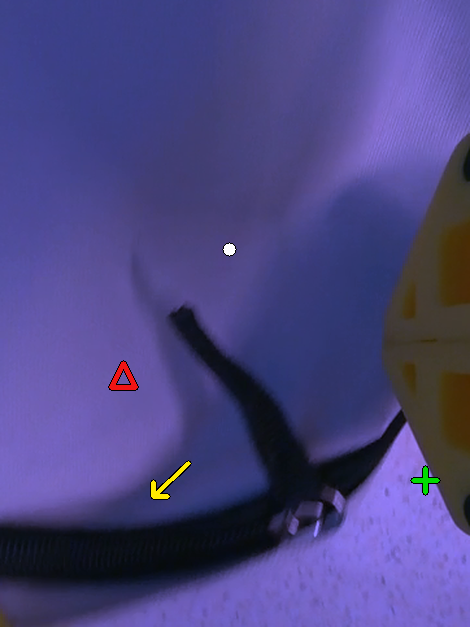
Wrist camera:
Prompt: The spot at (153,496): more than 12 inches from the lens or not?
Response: No.

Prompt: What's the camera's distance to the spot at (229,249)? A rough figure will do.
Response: ~8 inches.

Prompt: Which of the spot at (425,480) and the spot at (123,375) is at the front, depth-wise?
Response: The spot at (123,375).

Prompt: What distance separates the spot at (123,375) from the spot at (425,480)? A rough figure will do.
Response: ~6 inches.

